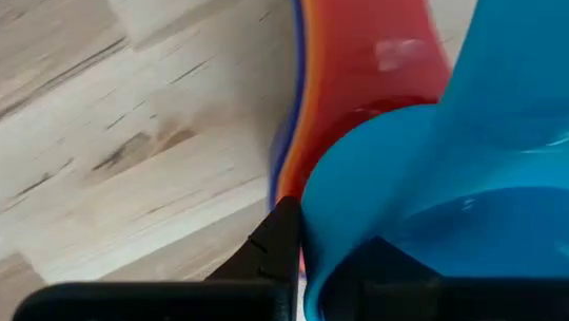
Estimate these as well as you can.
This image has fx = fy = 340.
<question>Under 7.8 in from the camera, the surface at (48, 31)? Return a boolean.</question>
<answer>True</answer>
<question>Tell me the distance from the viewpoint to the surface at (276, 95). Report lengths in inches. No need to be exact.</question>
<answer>Around 6 in</answer>
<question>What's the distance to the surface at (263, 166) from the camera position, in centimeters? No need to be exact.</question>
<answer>Around 17 cm</answer>
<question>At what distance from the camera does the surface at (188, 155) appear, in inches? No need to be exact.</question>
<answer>Around 7 in</answer>
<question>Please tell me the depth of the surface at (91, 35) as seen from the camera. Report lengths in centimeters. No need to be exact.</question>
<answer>Around 15 cm</answer>
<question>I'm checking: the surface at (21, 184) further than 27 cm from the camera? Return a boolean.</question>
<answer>False</answer>
